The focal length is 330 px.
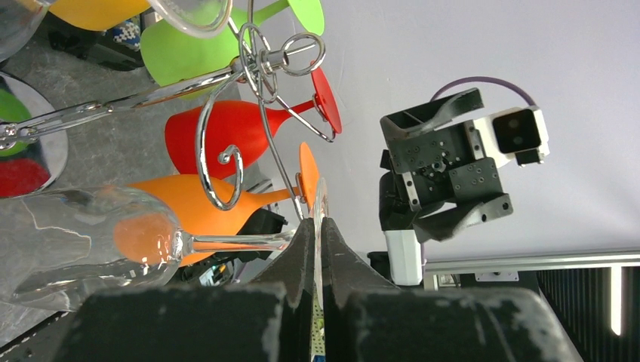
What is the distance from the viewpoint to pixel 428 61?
0.731 meters

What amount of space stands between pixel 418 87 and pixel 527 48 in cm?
22.8

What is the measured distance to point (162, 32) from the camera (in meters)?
0.314

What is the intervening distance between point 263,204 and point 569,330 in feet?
15.850

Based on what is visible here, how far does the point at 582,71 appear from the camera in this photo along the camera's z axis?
65.6cm

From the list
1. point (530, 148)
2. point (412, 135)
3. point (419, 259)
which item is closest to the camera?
point (412, 135)

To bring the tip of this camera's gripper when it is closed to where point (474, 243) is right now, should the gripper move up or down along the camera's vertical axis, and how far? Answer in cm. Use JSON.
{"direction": "down", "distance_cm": 13.4}

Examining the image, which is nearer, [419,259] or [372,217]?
[419,259]

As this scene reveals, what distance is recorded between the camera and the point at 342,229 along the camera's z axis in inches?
35.48

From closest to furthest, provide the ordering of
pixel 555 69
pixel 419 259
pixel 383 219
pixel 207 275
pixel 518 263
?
pixel 383 219, pixel 419 259, pixel 207 275, pixel 555 69, pixel 518 263

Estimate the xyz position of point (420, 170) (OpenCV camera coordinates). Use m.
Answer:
(0.099, -0.012, 0.341)

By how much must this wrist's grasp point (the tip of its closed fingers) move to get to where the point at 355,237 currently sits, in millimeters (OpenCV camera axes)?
(84, 135, 749)

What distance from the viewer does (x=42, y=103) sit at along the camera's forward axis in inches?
14.52

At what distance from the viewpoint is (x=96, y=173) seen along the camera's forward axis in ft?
1.434

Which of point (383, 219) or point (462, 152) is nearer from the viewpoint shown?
point (462, 152)

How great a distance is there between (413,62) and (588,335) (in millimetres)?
4201

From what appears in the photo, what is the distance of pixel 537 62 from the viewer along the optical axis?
674 mm

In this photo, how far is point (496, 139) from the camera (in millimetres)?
337

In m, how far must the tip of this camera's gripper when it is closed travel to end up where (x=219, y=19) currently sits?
0.107

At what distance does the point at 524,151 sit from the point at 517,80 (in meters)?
0.458

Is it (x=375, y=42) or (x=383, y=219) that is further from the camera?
(x=375, y=42)

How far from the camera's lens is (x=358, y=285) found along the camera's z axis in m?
0.075

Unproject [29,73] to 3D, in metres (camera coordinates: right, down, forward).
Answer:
(-0.345, -0.127, 0.377)

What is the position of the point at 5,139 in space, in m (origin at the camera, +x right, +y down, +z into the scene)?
(-0.319, -0.042, 0.323)

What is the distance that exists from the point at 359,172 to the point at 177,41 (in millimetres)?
591

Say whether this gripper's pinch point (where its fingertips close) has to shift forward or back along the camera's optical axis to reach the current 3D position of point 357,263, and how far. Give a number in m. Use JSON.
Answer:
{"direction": "back", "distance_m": 0.058}

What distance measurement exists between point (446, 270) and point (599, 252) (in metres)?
0.334
